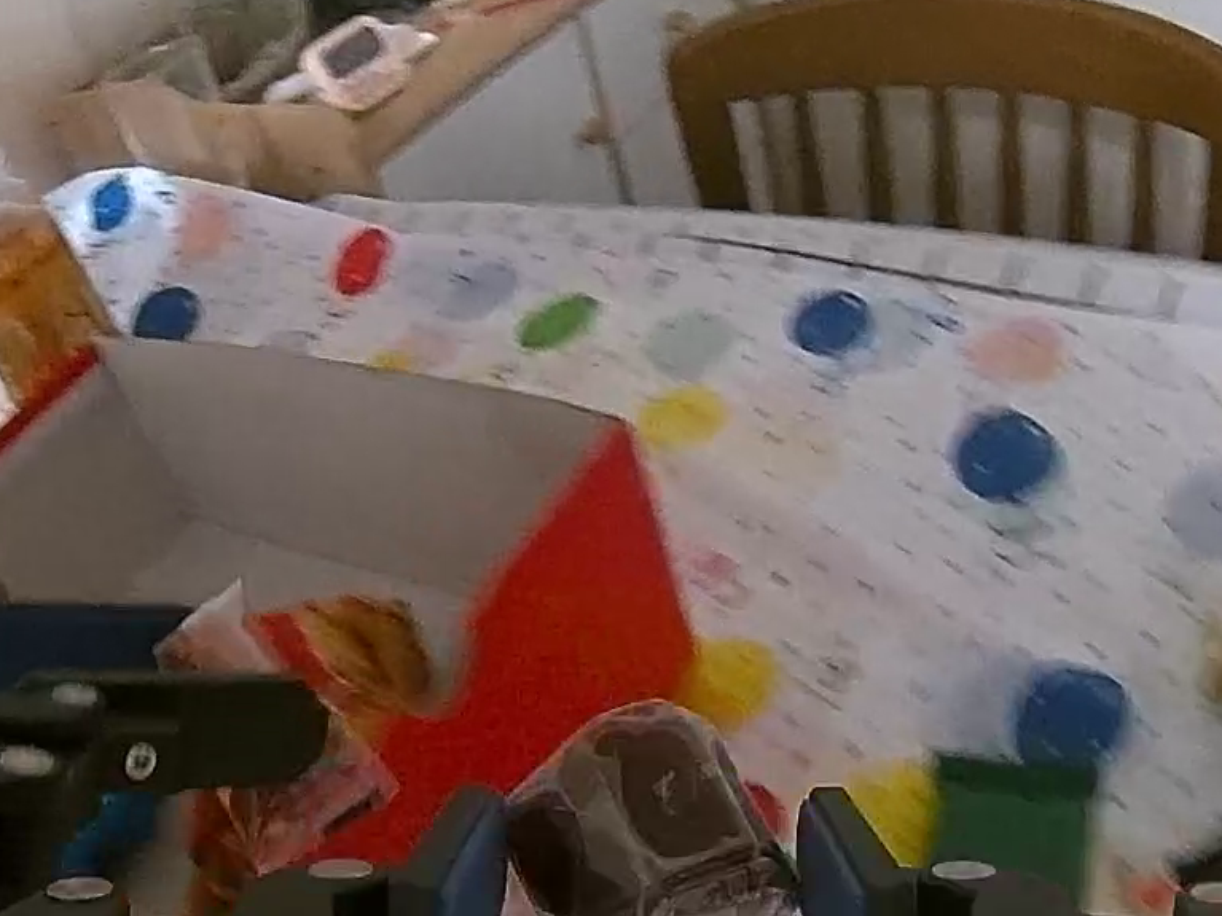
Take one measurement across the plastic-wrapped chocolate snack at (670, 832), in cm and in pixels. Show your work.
Physical span ≈ 2.7 cm
Endpoints: (537, 907), (744, 791)
Apparent span = sqrt((744 - 537)^2 + (907 - 791)^2) = 237 px
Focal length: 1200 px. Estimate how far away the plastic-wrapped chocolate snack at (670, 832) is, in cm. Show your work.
Depth = focal length * physical span / apparent span = 1200 * 2.7 / 237 = 13.7 cm
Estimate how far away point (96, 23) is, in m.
0.805
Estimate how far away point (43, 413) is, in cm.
45.9
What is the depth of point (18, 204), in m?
0.504
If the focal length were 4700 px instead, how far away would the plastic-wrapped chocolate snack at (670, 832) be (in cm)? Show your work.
Depth = focal length * physical span / apparent span = 4700 * 2.7 / 237 = 53.5 cm
